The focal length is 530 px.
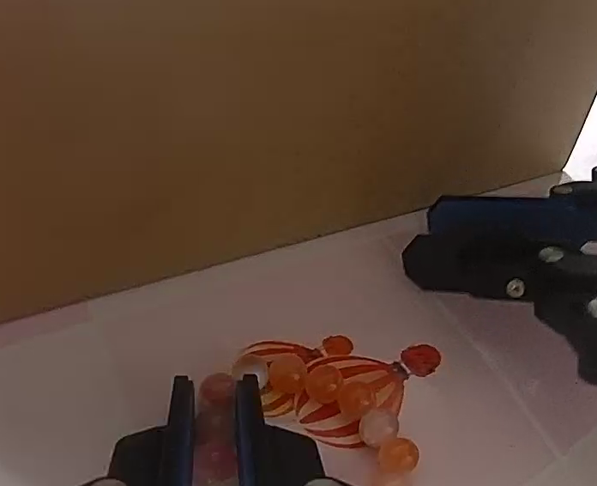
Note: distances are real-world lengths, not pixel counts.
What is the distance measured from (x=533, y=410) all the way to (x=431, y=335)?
41 millimetres

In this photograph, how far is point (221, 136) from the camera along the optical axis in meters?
0.133

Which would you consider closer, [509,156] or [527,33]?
[527,33]

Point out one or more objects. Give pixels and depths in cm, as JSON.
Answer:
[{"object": "cardboard box", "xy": [144, 95], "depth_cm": 11.4}]

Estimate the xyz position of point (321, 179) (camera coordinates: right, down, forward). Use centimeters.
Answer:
(0.7, -2.0, 16.4)

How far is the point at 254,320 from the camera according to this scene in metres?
0.156

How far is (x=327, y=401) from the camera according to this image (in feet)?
0.438

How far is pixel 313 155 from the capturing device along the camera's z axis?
15.5cm

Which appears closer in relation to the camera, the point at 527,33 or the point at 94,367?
the point at 94,367

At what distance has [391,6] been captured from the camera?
128 mm

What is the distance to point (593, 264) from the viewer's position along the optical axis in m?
0.118

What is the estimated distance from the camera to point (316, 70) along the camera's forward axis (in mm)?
133

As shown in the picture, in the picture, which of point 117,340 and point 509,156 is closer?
point 117,340

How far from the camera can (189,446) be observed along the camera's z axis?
9.1cm

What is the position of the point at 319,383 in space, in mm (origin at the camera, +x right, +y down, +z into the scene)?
(6, 37, 135)

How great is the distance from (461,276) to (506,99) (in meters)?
0.077

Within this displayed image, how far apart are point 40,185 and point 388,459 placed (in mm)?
109

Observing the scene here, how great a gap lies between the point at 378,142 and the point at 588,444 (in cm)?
11.6
